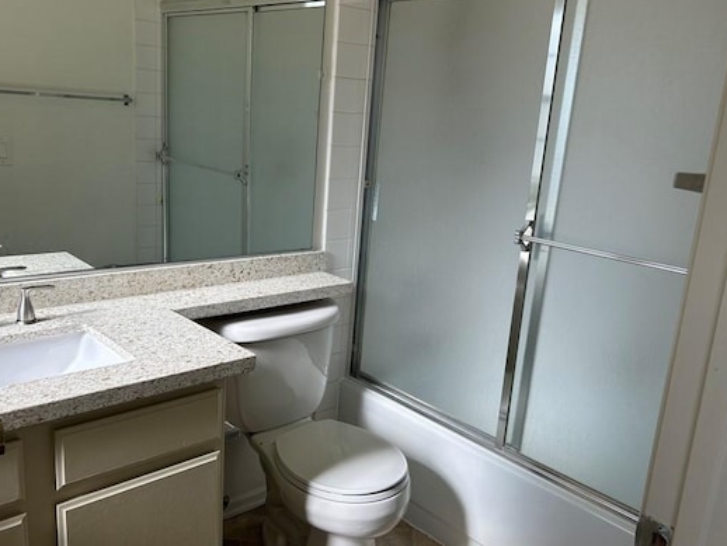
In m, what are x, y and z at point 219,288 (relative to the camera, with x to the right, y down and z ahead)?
(-0.42, 0.05, 2.00)

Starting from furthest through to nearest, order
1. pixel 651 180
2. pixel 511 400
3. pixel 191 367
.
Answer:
pixel 511 400
pixel 651 180
pixel 191 367

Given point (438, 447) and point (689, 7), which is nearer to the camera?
point (689, 7)

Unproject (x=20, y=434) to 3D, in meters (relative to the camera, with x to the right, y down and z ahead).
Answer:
(-0.62, 0.29, 1.22)

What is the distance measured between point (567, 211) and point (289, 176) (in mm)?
942

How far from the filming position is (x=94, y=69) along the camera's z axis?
1778 mm

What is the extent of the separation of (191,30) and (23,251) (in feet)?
2.60

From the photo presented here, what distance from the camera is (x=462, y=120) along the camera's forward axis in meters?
2.07

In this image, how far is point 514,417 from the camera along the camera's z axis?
2.03 m

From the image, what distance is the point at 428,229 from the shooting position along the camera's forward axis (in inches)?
86.8

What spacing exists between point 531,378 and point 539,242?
40 centimetres

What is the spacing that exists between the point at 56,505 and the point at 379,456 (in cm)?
92

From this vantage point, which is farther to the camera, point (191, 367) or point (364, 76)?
point (364, 76)

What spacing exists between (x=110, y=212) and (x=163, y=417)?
0.72 meters

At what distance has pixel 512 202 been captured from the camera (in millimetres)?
1950

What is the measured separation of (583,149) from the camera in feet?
5.83

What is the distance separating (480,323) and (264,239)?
0.75 meters

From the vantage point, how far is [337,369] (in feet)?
8.13

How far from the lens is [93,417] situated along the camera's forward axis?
131 cm

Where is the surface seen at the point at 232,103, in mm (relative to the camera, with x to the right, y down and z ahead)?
(-413, -535, 2137)

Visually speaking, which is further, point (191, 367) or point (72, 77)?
point (72, 77)

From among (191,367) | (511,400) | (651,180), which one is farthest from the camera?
(511,400)

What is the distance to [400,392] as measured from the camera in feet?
7.78
